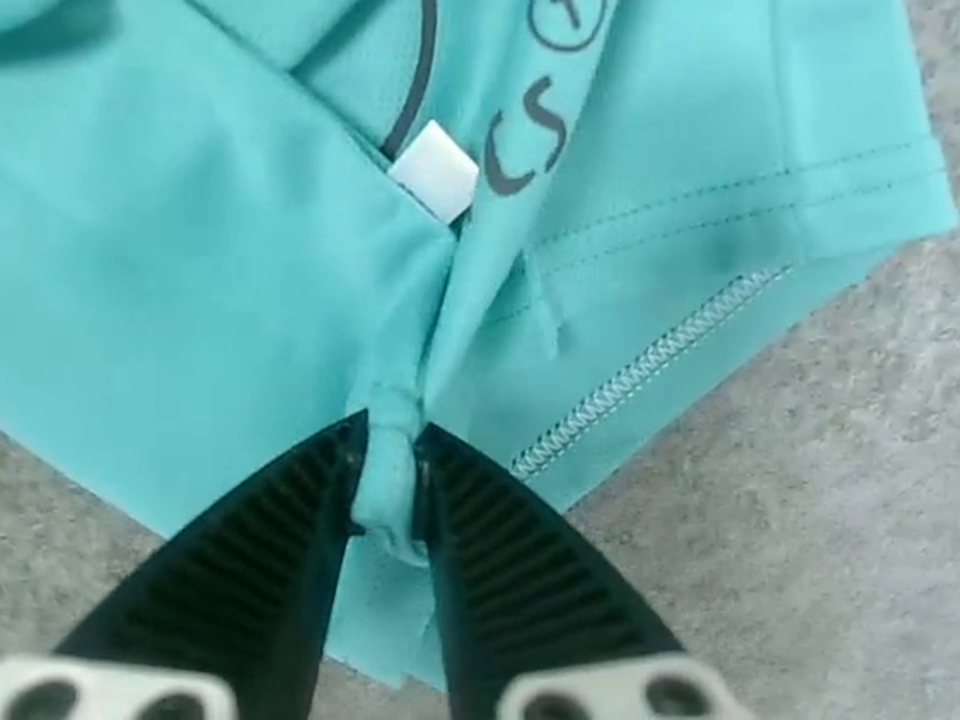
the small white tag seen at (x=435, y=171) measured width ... 1.4cm
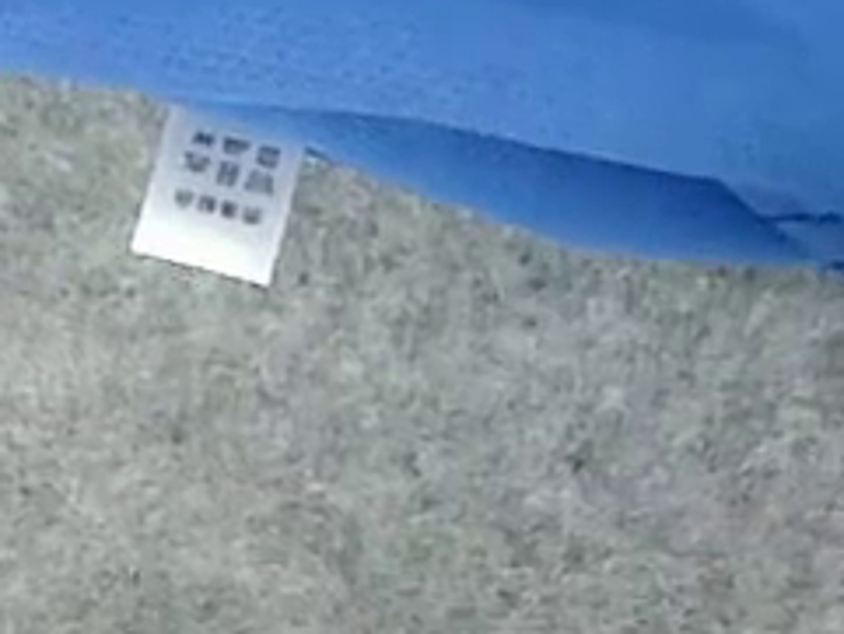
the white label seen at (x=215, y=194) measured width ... 1.3cm
